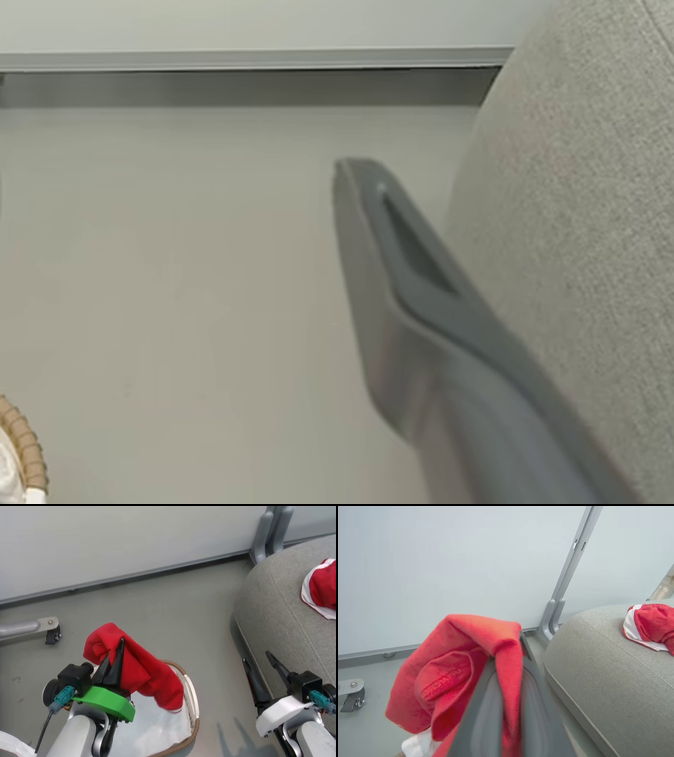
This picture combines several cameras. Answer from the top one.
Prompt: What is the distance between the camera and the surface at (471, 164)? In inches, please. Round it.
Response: The depth is 18in.

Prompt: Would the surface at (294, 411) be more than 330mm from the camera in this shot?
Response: yes

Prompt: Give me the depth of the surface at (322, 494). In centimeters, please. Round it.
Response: I'd say 56cm.

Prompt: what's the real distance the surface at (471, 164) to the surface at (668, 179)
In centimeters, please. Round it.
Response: Roughly 15cm in a straight line.

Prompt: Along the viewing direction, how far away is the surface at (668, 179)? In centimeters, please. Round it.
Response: The depth is 32cm.

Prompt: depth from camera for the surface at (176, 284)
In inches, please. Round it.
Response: I'd say 25in.

